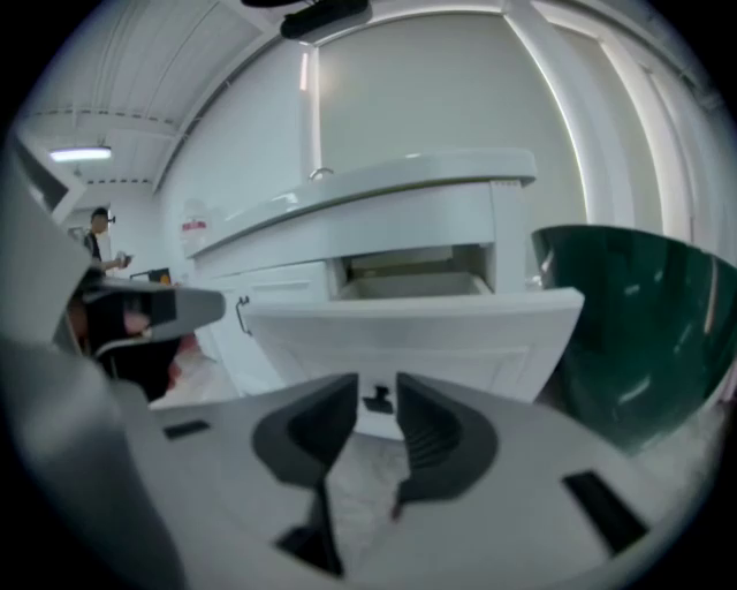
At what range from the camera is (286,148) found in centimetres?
77.2

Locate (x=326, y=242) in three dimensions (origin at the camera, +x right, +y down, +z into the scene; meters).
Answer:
(-0.082, -0.088, 0.302)

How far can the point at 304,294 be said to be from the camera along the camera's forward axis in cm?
34.6

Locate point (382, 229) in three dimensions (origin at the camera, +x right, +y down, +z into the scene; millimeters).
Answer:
(17, -97, 265)

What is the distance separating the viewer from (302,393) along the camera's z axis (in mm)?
75

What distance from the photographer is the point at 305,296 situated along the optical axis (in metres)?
0.35

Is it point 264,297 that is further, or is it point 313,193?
point 264,297

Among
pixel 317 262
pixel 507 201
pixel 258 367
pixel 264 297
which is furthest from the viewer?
pixel 258 367

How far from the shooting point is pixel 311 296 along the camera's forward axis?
341 millimetres

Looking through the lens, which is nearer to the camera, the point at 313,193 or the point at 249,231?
the point at 313,193

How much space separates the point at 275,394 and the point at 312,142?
1.25m

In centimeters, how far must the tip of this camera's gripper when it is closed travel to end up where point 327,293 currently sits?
23.9

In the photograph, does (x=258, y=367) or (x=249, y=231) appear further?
(x=258, y=367)

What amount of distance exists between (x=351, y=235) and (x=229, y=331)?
1.852ft

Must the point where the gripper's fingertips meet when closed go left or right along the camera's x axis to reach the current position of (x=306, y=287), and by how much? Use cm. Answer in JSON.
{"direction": "left", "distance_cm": 12.5}

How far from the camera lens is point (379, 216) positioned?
26.1 cm

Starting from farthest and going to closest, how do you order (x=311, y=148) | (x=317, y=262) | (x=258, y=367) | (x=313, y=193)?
1. (x=311, y=148)
2. (x=258, y=367)
3. (x=317, y=262)
4. (x=313, y=193)

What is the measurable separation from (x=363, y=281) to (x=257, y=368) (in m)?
0.48

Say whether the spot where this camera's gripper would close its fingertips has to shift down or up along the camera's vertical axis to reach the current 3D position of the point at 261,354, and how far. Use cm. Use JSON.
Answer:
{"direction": "down", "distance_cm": 14.1}

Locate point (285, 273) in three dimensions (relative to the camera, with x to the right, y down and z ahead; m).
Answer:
(-0.188, -0.038, 0.351)

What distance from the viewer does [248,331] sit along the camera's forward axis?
44.1 cm

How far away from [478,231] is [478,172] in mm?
85

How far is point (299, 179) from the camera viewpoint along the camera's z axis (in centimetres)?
79.3

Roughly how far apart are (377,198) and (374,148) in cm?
81.9

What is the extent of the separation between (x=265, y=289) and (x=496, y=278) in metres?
0.47

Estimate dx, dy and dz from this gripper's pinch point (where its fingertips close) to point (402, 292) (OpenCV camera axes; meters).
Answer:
(0.071, -0.051, 0.251)

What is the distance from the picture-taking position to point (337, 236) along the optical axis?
292mm
